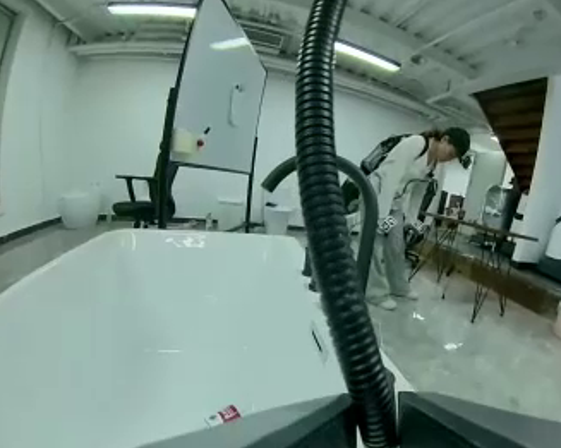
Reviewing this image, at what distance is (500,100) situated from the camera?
2792 millimetres

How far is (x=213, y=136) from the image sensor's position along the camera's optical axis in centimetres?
157.0

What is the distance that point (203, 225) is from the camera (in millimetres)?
4005

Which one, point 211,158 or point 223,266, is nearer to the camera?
point 223,266

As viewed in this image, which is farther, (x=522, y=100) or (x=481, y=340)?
(x=522, y=100)

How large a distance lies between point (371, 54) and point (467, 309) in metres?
3.128

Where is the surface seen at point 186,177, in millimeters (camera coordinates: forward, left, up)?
(4062, 1406, 693)

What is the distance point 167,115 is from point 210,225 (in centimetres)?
273.6

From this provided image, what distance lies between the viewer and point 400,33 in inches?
103.46

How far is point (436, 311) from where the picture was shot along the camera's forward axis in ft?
5.466

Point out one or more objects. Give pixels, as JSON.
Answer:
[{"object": "hose", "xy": [328, 179]}]

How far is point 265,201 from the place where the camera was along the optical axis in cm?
413.3

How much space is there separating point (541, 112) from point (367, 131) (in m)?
2.732

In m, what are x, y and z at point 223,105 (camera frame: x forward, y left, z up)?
(1.607, 0.361, 0.705)

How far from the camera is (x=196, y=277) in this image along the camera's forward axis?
969mm

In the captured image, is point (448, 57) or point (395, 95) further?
point (395, 95)

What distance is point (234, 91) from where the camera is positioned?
1.714m

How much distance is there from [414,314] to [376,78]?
4035 millimetres
